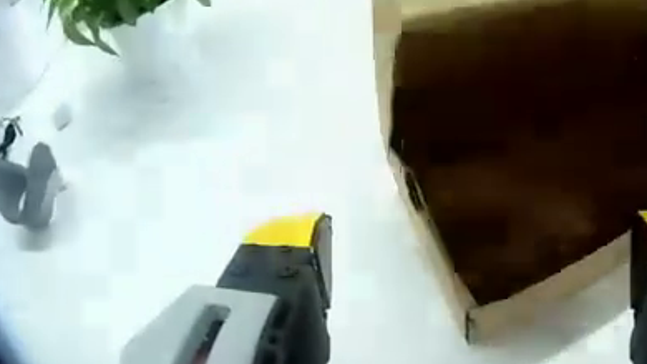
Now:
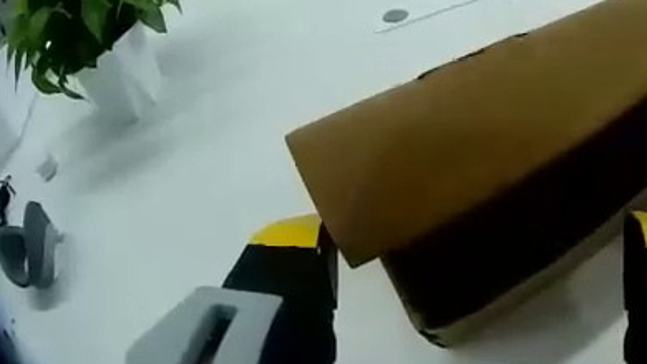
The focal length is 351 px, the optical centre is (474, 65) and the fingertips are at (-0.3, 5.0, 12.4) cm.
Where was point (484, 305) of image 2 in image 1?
[504, 298]
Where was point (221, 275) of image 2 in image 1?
[217, 273]
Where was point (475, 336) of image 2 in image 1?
[493, 336]
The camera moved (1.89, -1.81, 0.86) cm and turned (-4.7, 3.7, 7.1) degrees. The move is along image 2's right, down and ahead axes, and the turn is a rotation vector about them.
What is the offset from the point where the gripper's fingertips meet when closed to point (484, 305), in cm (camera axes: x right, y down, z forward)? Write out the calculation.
Same point in image 1: (504, 298)
Lens distortion: too large to triangulate
Depth ≈ 14.2 cm
Right of the camera ≈ 0.5 cm
Down from the camera ≈ 11.7 cm
Offset = (right, down, depth) - fingertips = (0.5, 11.7, 14.2) - (-0.3, 5.0, 12.4) = (0.8, 6.7, 1.8) cm
Between the fingers? no
